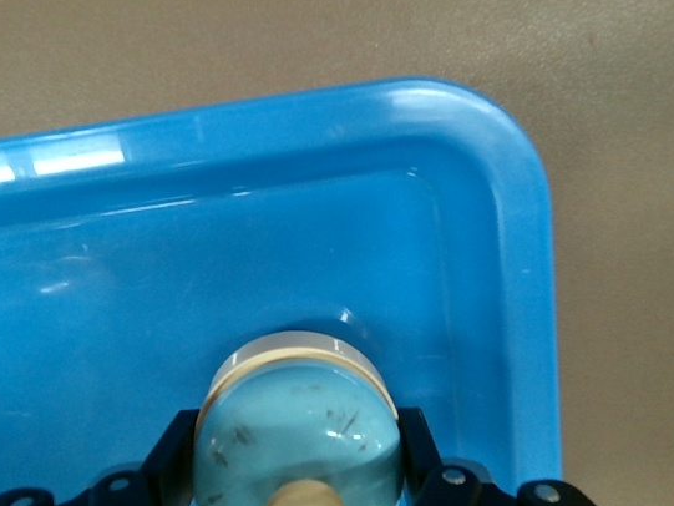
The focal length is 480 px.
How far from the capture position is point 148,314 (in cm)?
16.2

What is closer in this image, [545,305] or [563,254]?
[545,305]

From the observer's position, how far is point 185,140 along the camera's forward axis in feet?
0.386

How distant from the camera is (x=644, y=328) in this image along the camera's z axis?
16.5cm

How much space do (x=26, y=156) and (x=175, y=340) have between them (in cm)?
7.5

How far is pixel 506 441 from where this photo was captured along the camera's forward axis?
0.143 meters

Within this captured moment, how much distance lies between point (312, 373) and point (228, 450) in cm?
2.7

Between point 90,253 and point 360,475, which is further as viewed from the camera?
point 90,253

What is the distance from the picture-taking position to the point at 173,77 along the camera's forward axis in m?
0.147

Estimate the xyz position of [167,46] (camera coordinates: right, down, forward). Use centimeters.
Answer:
(-5.1, -6.3, 14.5)

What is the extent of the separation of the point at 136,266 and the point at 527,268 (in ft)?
0.395

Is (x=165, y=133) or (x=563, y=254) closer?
(x=165, y=133)

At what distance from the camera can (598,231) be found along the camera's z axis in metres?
0.157

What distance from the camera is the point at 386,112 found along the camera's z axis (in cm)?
11.7

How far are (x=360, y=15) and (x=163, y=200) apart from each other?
0.082 m

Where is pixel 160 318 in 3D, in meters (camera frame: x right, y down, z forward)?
(-0.060, 0.022, 0.162)

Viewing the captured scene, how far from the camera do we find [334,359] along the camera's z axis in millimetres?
135

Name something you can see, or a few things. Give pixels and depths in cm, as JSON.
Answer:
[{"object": "blue bell", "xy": [299, 444], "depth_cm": 11.7}]
